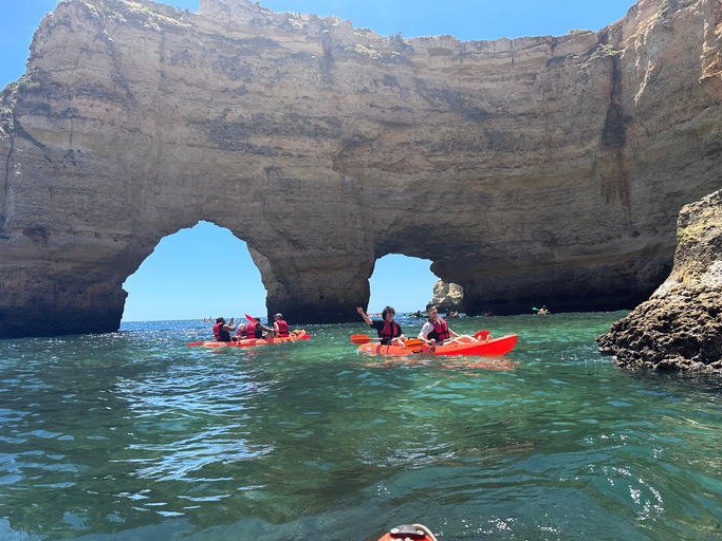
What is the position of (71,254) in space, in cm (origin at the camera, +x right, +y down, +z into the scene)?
(-1577, -89, 2510)

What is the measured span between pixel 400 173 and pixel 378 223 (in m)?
3.50

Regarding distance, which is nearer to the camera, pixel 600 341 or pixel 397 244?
pixel 600 341

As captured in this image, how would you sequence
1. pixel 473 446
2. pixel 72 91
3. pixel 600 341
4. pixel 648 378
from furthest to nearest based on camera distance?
1. pixel 72 91
2. pixel 600 341
3. pixel 648 378
4. pixel 473 446

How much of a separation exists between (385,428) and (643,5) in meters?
31.6

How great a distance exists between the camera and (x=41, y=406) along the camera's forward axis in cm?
619

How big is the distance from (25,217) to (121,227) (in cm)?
434

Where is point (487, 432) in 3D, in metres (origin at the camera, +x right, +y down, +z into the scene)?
(1.15, 1.46, 4.09)

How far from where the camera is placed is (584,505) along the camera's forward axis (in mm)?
2570

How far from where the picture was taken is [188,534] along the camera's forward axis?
2.54 meters

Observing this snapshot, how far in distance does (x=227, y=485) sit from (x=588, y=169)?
2907cm

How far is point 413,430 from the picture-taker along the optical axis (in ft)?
14.3

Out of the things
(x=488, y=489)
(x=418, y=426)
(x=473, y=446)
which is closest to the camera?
(x=488, y=489)

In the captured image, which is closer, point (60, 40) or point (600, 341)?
point (600, 341)

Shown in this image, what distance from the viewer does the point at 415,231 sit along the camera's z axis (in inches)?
1213

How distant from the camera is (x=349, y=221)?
29.3m

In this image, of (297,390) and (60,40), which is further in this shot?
(60,40)

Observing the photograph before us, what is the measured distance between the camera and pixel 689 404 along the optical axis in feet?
15.1

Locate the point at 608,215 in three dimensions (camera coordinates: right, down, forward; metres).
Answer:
(14.69, -3.30, 26.77)

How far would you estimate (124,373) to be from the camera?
9401mm

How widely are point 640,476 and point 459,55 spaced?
32029mm

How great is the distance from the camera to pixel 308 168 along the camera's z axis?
2870cm

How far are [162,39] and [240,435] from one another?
2931 centimetres
